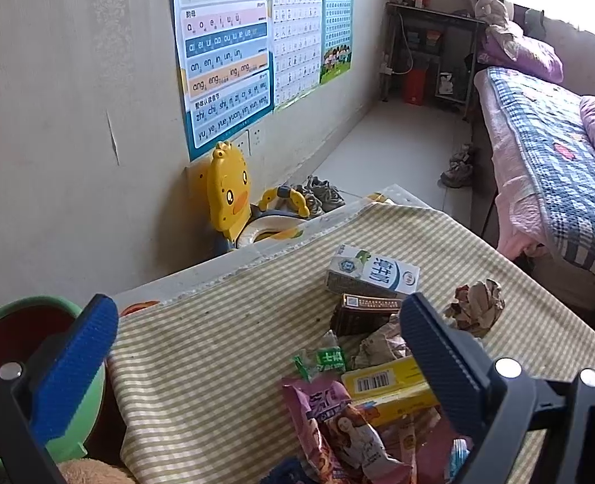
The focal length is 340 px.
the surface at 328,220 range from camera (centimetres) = 53.5
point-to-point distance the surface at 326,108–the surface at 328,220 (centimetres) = 106.2
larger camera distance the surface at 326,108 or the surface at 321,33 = surface at 326,108
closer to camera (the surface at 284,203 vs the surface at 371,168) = surface at 284,203
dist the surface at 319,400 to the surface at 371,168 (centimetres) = 141.8
